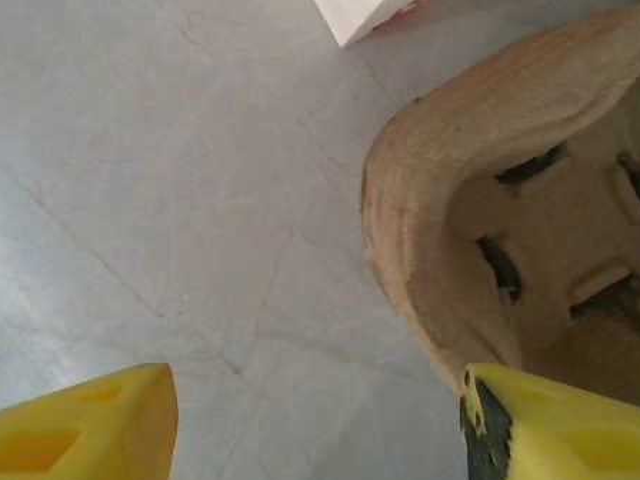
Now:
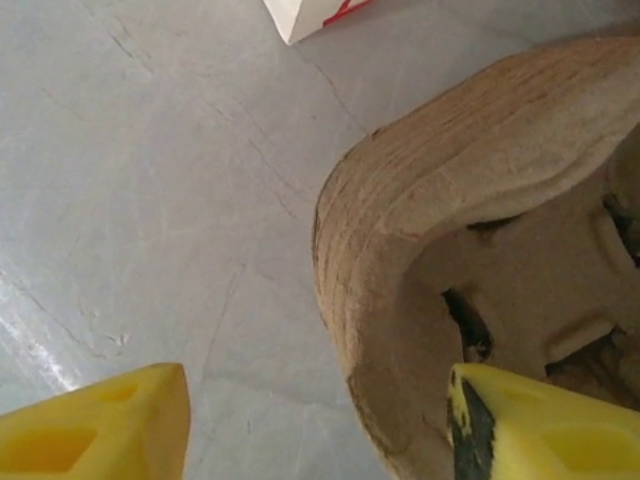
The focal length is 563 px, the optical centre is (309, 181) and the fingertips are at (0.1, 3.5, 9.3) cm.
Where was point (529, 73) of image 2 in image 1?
[550, 38]
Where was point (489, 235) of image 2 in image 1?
[517, 187]
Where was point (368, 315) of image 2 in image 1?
[422, 228]
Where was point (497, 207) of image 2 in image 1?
[528, 142]
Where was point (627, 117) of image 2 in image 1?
[635, 65]
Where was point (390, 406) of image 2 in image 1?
[443, 319]
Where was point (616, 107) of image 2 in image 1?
[625, 55]
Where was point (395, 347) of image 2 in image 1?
[442, 264]
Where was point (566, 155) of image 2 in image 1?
[584, 94]
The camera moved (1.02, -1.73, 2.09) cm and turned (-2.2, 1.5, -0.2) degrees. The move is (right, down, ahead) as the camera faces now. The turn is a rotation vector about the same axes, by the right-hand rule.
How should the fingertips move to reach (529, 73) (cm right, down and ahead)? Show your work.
Same point in image 1: (550, 38)
Lens distortion: small
With the camera's turn undone = (550, 38) rotated by (2.2, -1.5, 0.2) degrees = (536, 17)
Parallax in y = 17 - 73 = -56 px
Pixels from centre = 17 - 181 = -164 px
Depth = (focal length · move down - pixels from centre · move ahead) / parallax = (563 · (-1.73) - (-164) · 2.09) / (-56) = (-973.99 - (-342.76)) / (-56) = -631.23 / (-56) = 11.3 cm
Right of the camera = (x - centre x) · depth / focal length = (529 - 309) · 11.3 / 563 = 4.4 cm
Down from the camera = (y - centre y) · depth / focal length = (73 - 181) · 11.3 / 563 = -2.2 cm
From the fingertips = (right, down, depth) - fingertips = (4.4, -2.2, 11.3) - (0.1, 3.5, 9.3) = (4.3, -5.7, 2.0) cm
Between the fingers? no
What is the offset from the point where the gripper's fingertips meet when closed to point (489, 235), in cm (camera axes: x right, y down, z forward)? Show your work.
Same point in image 1: (517, 187)
Lens distortion: small
With the camera's turn undone = (517, 187) rotated by (2.2, -1.5, 0.2) degrees = (500, 166)
Parallax in y = 166 - 235 = -69 px
Pixels from centre = 166 - 181 = -15 px
Depth = (focal length · move down - pixels from centre · move ahead) / parallax = (563 · (-1.73) - (-15) · 2.09) / (-69) = (-973.99 - (-31.35)) / (-69) = -942.64 / (-69) = 13.7 cm
Right of the camera = (x - centre x) · depth / focal length = (489 - 309) · 13.7 / 563 = 4.4 cm
Down from the camera = (y - centre y) · depth / focal length = (235 - 181) · 13.7 / 563 = 1.3 cm
From the fingertips = (right, down, depth) - fingertips = (4.4, 1.3, 13.7) - (0.1, 3.5, 9.3) = (4.3, -2.2, 4.4) cm
Between the fingers? no
